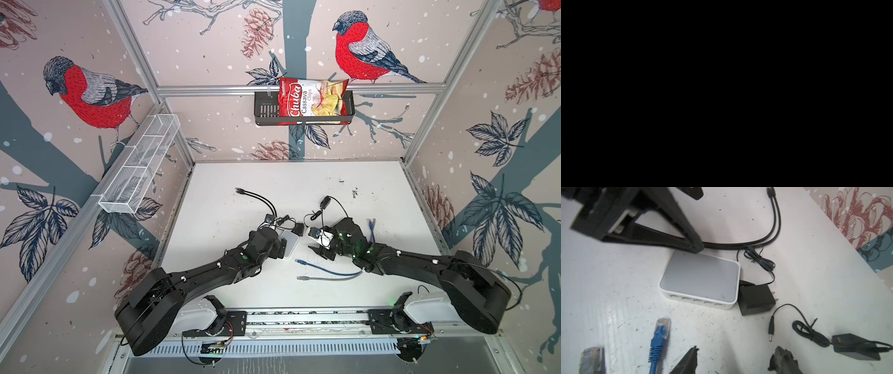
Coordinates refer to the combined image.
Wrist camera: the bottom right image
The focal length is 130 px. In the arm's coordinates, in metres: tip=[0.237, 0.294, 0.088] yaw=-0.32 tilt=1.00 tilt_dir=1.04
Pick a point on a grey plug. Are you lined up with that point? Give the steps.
Grey plug: pixel (591, 357)
Going straight down, the gripper lands at: (716, 353)
Error right in the image ≈ -0.125 m
Error up in the image ≈ -0.001 m
Image right, in the arm's axes = (cos(yaw), sin(yaw)) = (cos(-0.32), sin(-0.32)) = (0.949, -0.315)
Image up, in the arm's axes = (-sin(yaw), cos(yaw)) = (0.315, 0.949)
Move = error right * image right + error up * image up = -0.125 * (0.949, -0.315) + (-0.001) * (0.315, 0.949) = (-0.119, 0.038) m
New position = tip + move = (0.237, 0.294) + (-0.119, 0.038) = (0.118, 0.332) m
Length of the move = sqrt((-0.119)^2 + 0.038^2) = 0.125 m
Lined up (within 0.02 m)? 0.125 >= 0.02, so no
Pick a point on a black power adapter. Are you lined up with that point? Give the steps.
Black power adapter: pixel (756, 297)
Going straight down, the gripper lands at: (716, 353)
Error right in the image ≈ 0.048 m
Error up in the image ≈ 0.068 m
Image right, in the arm's axes = (cos(yaw), sin(yaw)) = (cos(-0.32), sin(-0.32)) = (0.949, -0.315)
Image up, in the arm's axes = (-sin(yaw), cos(yaw)) = (0.315, 0.949)
Move = error right * image right + error up * image up = 0.048 * (0.949, -0.315) + 0.068 * (0.315, 0.949) = (0.067, 0.049) m
New position = tip + move = (0.237, 0.294) + (0.067, 0.049) = (0.304, 0.343) m
Length of the move = sqrt(0.067^2 + 0.049^2) = 0.083 m
Lined up (within 0.02 m)? 0.083 >= 0.02, so no
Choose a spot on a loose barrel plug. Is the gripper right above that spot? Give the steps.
Loose barrel plug: pixel (771, 330)
Going straight down, the gripper lands at: (716, 353)
Error right in the image ≈ 0.080 m
Error up in the image ≈ 0.030 m
Image right, in the arm's axes = (cos(yaw), sin(yaw)) = (cos(-0.32), sin(-0.32)) = (0.949, -0.315)
Image up, in the arm's axes = (-sin(yaw), cos(yaw)) = (0.315, 0.949)
Move = error right * image right + error up * image up = 0.080 * (0.949, -0.315) + 0.030 * (0.315, 0.949) = (0.085, 0.003) m
New position = tip + move = (0.237, 0.294) + (0.085, 0.003) = (0.322, 0.297) m
Length of the move = sqrt(0.085^2 + 0.003^2) = 0.085 m
Lined up (within 0.02 m)? 0.085 >= 0.02, so no
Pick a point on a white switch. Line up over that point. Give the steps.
White switch: pixel (701, 276)
Going straight down, the gripper lands at: (716, 353)
Error right in the image ≈ -0.031 m
Error up in the image ≈ 0.091 m
Image right, in the arm's axes = (cos(yaw), sin(yaw)) = (cos(-0.32), sin(-0.32)) = (0.949, -0.315)
Image up, in the arm's axes = (-sin(yaw), cos(yaw)) = (0.315, 0.949)
Move = error right * image right + error up * image up = -0.031 * (0.949, -0.315) + 0.091 * (0.315, 0.949) = (-0.001, 0.096) m
New position = tip + move = (0.237, 0.294) + (-0.001, 0.096) = (0.236, 0.390) m
Length of the move = sqrt((-0.001)^2 + 0.096^2) = 0.096 m
Already lined up (within 0.02 m)? 0.096 >= 0.02, so no
